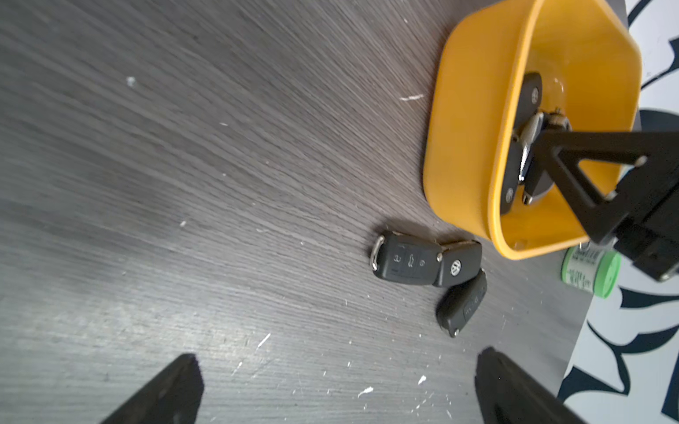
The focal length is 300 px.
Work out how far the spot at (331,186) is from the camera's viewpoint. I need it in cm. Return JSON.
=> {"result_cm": 18.1}
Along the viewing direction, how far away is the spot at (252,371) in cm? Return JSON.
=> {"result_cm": 17.4}
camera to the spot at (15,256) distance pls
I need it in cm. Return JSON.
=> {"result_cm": 10.5}
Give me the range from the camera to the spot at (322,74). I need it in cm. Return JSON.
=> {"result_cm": 16.2}
